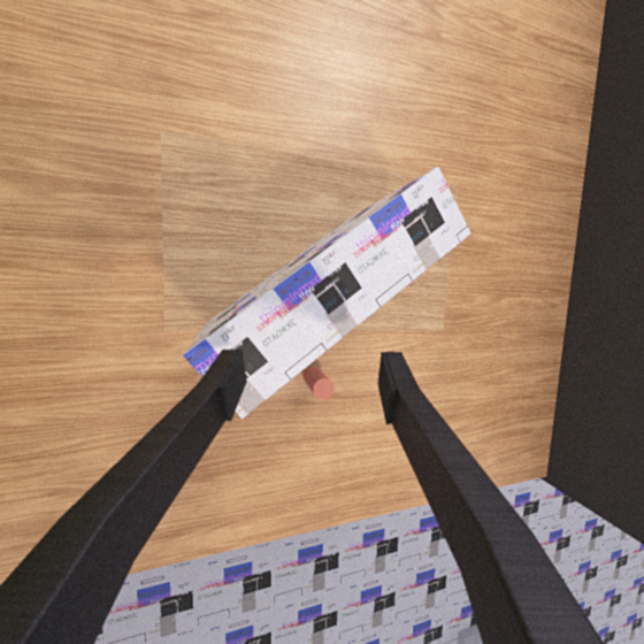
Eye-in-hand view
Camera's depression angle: 72 deg
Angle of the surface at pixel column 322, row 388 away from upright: 89 deg
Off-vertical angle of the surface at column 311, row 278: 90 deg
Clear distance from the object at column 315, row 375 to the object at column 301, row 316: 7.2 cm
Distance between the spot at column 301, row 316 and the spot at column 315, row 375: 17.8 cm
